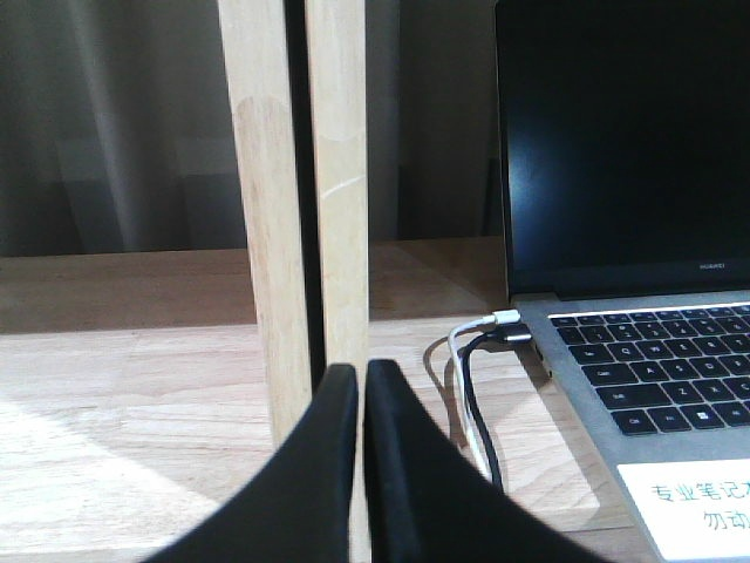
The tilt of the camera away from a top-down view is 60 degrees.
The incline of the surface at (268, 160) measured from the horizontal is 73 degrees.
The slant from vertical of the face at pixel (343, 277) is 6 degrees.
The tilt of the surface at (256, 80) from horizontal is 86 degrees.
